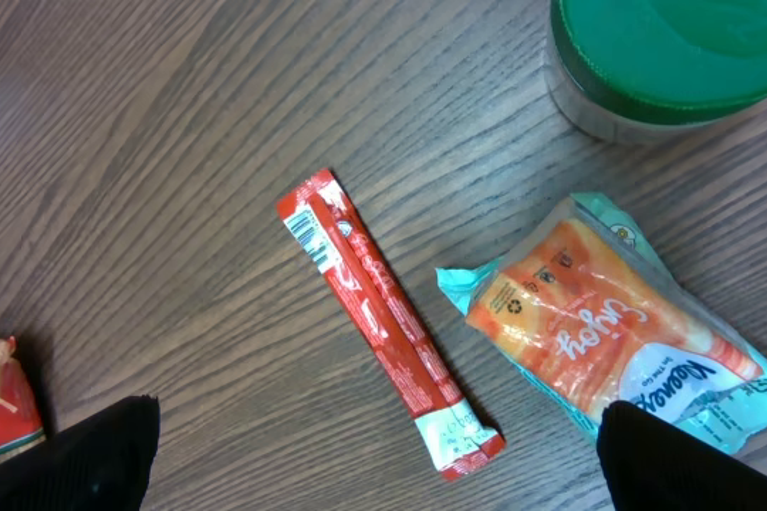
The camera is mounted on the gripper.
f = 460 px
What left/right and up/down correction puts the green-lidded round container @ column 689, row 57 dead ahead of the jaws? right: 70 millimetres, then up: 69 millimetres
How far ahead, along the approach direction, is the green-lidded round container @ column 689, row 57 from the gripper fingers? about 41 millimetres
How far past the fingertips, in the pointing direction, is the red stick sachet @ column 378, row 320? about 112 millimetres
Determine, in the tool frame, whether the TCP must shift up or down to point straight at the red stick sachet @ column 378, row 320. down
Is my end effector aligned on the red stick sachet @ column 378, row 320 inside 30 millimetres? no
